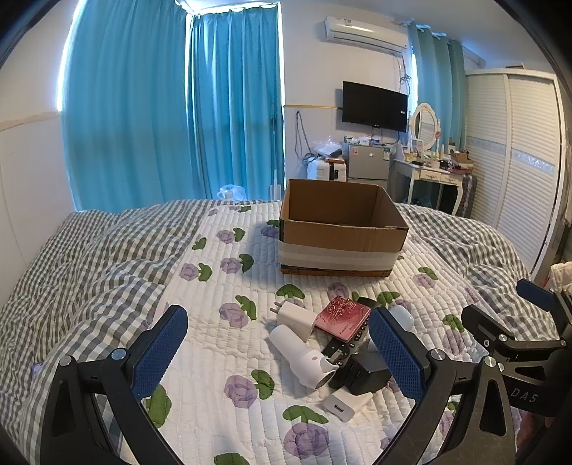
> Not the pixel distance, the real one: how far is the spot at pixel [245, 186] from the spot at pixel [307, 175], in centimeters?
Roughly 65.7 cm.
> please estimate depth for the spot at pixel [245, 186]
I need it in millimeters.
Somewhere near 2254 mm.
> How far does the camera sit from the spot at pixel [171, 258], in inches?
That's 14.6 in.
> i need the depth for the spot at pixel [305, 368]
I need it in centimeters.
About 22.5 cm from the camera.
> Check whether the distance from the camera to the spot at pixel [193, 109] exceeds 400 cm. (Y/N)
N.
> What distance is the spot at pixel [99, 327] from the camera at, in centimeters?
Roughly 16.9 cm from the viewpoint.
